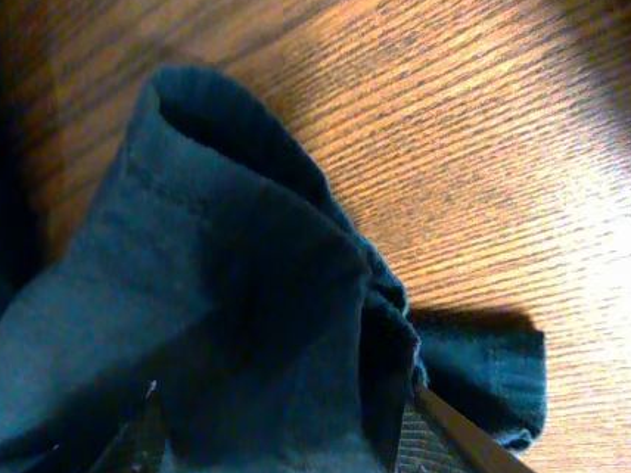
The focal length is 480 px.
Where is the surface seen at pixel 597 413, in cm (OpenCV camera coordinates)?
(7.7, 4.8, 13.7)

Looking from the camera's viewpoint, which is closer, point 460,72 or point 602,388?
point 460,72

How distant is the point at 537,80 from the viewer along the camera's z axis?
0.103 m

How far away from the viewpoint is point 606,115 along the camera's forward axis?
10.3 cm

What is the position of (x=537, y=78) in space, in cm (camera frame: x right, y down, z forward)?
(4.6, -3.3, 10.3)

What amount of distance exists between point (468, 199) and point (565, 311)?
3.9 cm

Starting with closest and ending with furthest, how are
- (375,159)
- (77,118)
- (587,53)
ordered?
(587,53) < (375,159) < (77,118)

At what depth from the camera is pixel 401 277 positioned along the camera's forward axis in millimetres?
135

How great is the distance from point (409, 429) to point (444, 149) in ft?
0.207

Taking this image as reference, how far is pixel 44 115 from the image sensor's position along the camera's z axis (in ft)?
0.481

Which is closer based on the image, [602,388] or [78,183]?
[602,388]

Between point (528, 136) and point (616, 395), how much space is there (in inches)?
2.98

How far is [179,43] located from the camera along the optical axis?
0.123 m

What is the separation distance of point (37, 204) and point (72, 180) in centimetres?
2.2

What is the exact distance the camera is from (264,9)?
0.371ft

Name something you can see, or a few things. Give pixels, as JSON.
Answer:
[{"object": "bunched leg hem", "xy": [255, 264]}]

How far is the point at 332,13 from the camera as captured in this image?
0.109 m

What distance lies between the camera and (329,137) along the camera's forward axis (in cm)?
12.2
